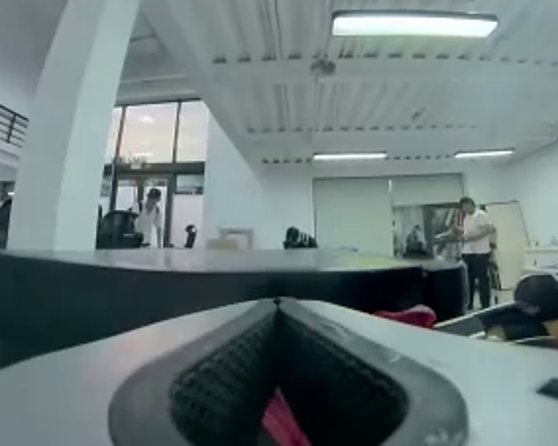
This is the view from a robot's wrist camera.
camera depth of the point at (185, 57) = 2.2 m
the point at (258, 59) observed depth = 2.6 m
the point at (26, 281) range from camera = 0.2 m
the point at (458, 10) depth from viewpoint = 1.8 m
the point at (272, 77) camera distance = 2.6 m
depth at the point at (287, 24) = 2.1 m
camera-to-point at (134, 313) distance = 0.2 m
